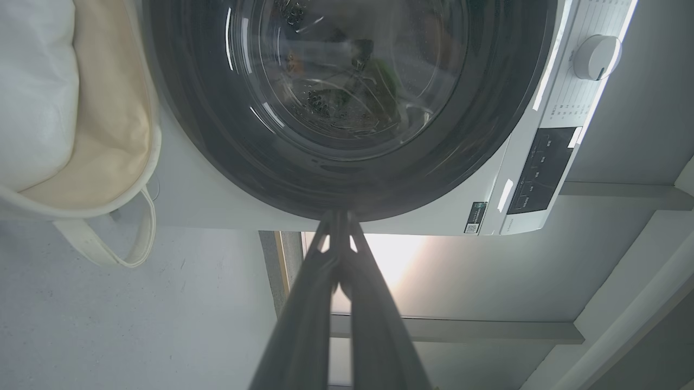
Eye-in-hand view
Between the spot at pixel (238, 308) and the spot at pixel (142, 118), the greater distance from the camera belongs to the spot at pixel (238, 308).
From where the picture was taken, the spot at pixel (443, 96) is about 0.377 m away.
The additional distance from the camera to the spot at pixel (297, 252), beyond the spot at pixel (291, 174), is 1.145 m.
Straight-line distance, the spot at pixel (297, 252) to the spot at pixel (142, 118): 1.295 m.
The spot at pixel (422, 193) sits 0.405 m from the camera.
From the viewpoint of this photo, the spot at pixel (594, 76) is 0.333 m away.
